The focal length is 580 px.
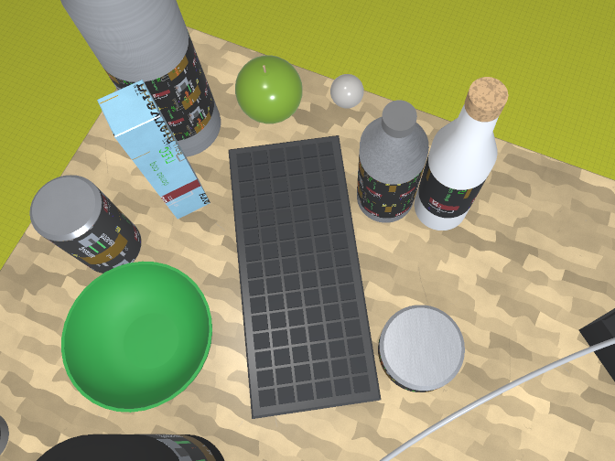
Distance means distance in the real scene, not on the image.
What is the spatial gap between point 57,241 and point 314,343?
0.867ft

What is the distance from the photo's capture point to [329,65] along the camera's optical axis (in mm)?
1461

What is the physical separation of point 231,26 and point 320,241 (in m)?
1.06

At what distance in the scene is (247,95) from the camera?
648mm

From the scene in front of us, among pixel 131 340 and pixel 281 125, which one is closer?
pixel 131 340

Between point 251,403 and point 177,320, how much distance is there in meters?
0.12

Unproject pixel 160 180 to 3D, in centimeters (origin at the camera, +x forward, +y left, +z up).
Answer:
(57.8, 14.4, 4.9)

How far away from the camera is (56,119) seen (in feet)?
4.76

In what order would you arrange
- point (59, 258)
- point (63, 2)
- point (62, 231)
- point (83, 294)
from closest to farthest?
point (63, 2)
point (62, 231)
point (83, 294)
point (59, 258)

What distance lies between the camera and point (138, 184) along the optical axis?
686 mm

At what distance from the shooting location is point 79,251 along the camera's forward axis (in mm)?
572

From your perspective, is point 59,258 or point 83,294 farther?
point 59,258

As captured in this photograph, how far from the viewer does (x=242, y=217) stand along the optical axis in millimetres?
646

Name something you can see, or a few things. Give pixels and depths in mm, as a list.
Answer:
- box (153,147): 524 mm
- ball (347,91): 670 mm
- bowl (136,337): 622 mm
- bottle (391,163): 526 mm

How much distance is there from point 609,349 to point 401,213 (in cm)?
24.9

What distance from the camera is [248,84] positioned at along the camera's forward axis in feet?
2.12

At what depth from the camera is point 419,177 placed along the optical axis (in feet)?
1.88

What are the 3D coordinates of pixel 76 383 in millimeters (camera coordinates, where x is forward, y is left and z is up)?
(565, 220, -146)
